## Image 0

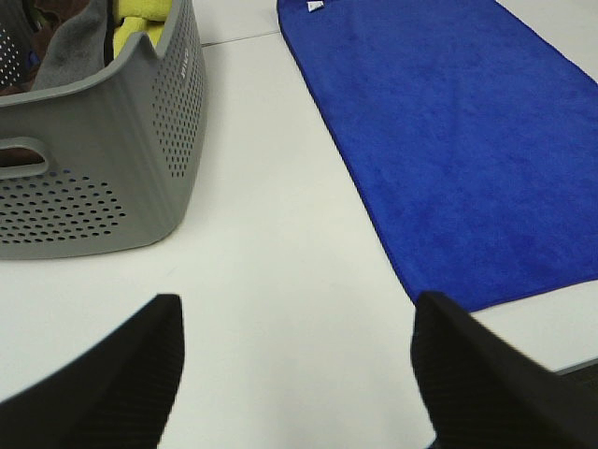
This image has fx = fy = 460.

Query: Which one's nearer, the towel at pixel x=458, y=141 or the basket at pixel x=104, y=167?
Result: the basket
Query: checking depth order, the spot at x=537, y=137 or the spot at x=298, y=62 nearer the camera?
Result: the spot at x=537, y=137
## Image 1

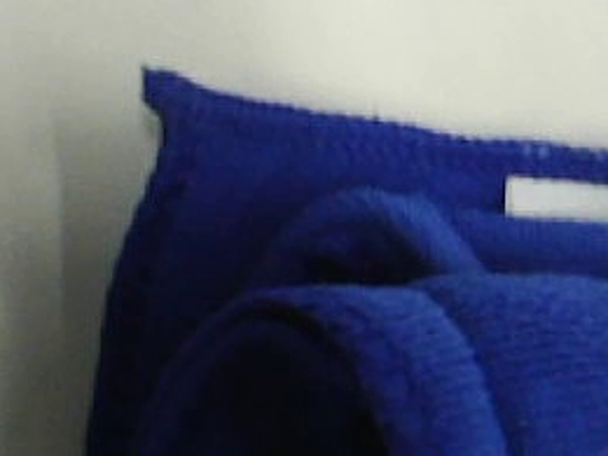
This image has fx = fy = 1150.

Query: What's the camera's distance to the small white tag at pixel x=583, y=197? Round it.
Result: about 18 centimetres
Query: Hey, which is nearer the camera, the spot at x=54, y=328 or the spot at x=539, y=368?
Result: the spot at x=539, y=368
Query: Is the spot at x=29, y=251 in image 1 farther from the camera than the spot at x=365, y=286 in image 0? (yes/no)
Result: no
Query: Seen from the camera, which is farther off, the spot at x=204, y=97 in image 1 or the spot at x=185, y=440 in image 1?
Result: the spot at x=204, y=97 in image 1
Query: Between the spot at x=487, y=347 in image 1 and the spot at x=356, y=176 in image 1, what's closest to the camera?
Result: the spot at x=487, y=347 in image 1
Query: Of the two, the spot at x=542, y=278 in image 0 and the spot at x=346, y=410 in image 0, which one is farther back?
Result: the spot at x=542, y=278 in image 0
